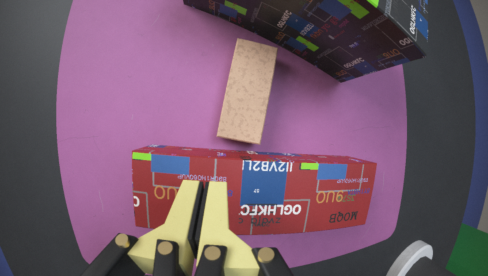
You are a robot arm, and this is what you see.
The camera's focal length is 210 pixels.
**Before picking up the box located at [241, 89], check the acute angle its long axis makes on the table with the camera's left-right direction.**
~79 degrees

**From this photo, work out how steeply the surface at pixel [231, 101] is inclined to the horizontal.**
~0 degrees

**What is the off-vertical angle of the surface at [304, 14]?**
~0 degrees

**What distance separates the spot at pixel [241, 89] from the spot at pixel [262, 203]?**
~7 cm

